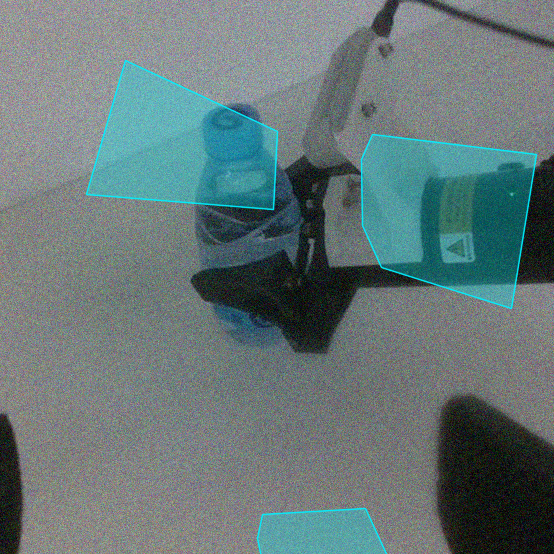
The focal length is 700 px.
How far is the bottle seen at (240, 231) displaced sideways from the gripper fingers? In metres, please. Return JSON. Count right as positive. {"right_m": 0.012}
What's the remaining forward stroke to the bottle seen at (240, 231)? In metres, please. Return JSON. {"answer_m": 0.260}
